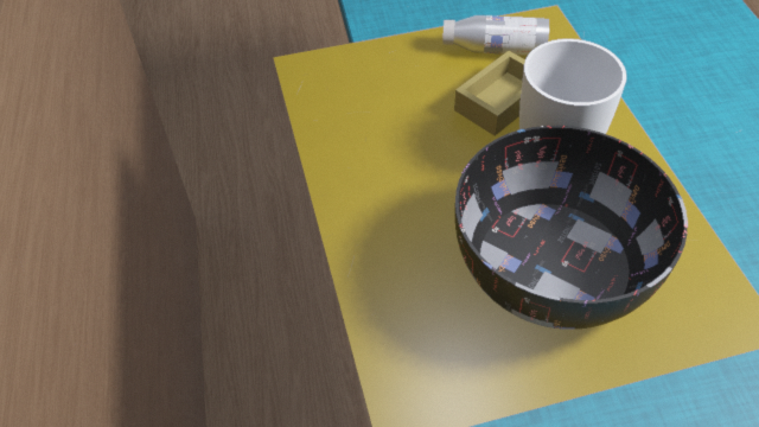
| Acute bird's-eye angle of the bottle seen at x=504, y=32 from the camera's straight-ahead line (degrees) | 82 |
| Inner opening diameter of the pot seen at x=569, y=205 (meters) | 0.197 |
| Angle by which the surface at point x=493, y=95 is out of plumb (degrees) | 90 |
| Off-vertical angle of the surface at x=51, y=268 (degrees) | 0 |
